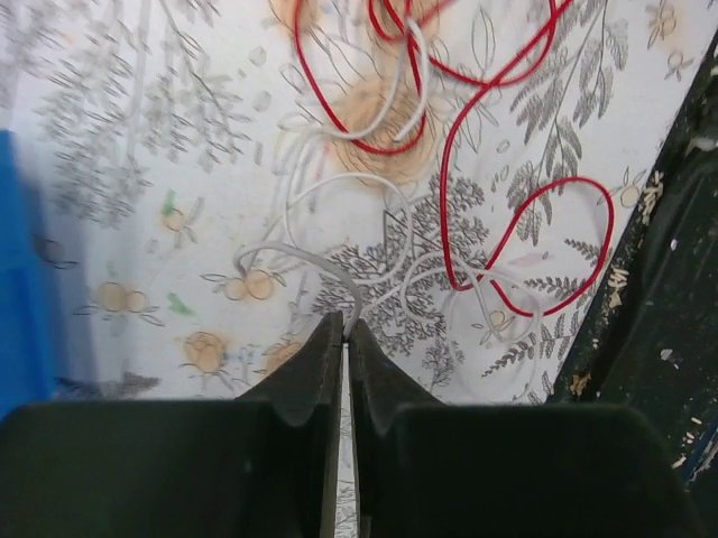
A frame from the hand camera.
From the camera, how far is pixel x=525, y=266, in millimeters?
184
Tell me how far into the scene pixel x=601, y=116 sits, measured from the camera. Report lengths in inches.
6.7
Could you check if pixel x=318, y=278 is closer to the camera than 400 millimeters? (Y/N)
Y
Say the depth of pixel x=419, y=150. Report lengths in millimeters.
170
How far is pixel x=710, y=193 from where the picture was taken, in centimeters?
18.4
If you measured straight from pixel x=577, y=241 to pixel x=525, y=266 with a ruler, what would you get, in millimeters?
23
